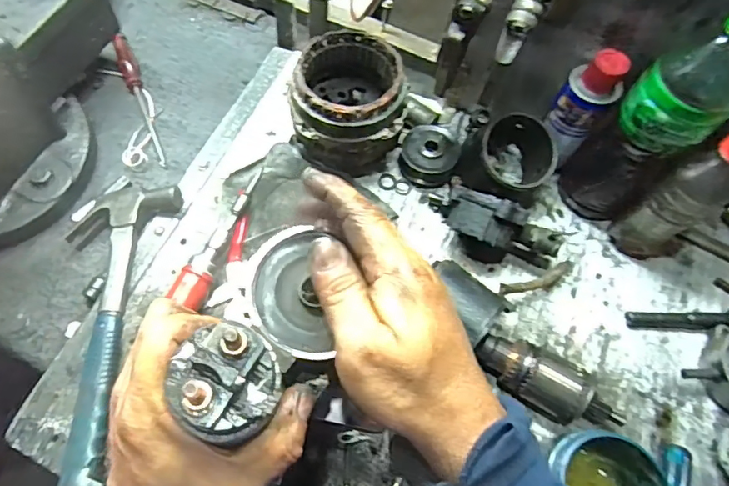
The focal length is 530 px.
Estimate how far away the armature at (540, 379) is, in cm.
51.3
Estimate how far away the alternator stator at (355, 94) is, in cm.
62.0
